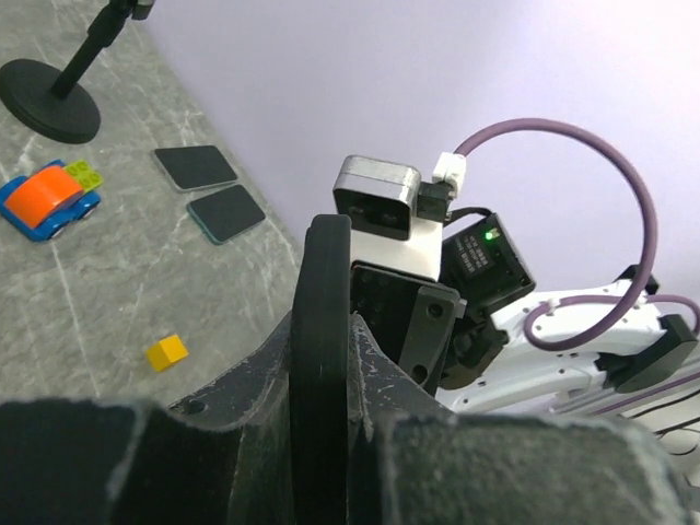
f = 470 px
I want to know how far point column 155, row 493 is from the camera. (in centimetres) Answer: approx. 3.9cm
Which is farther away in this picture, point column 126, row 70 or point column 175, row 68? Answer: point column 175, row 68
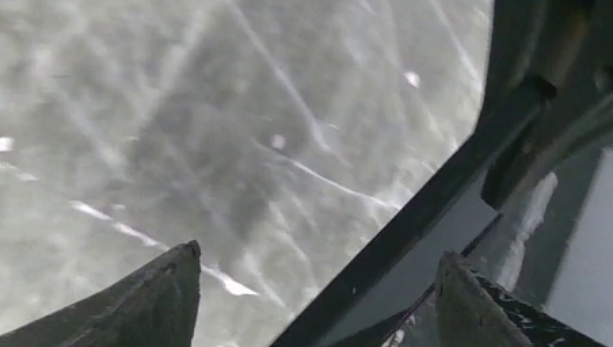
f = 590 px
I want to know how far point column 231, row 92 is from the camera. (in centimetres) Answer: approx. 33.6cm
Which is farther away in this picture, point column 516, row 186 or point column 195, row 111? Answer: point column 195, row 111
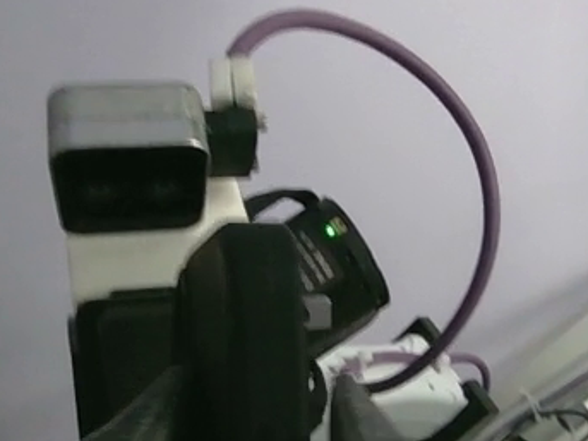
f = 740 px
I want to know how far point column 11, row 433 is from the camera. (in centimetres) Answer: approx. 78.3cm
Which is farther away in this picture, point column 105, row 217 or point column 54, row 280? Answer: point column 54, row 280
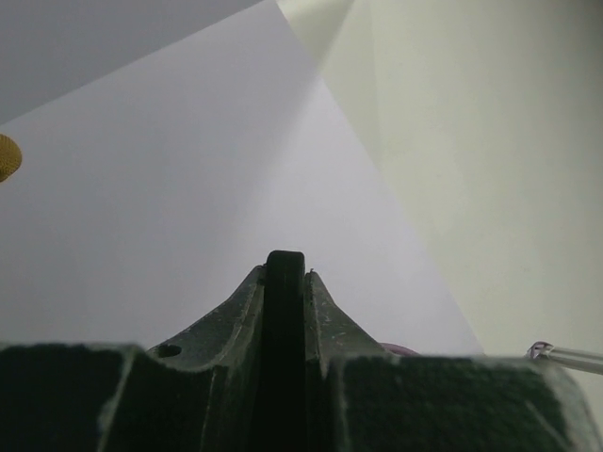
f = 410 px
I want to know how far point column 56, row 97 is from the camera. (in centimetres) Answer: approx. 76.5cm
Which is farther away in this picture, point column 312, row 31 or point column 23, row 257? Answer: point column 312, row 31
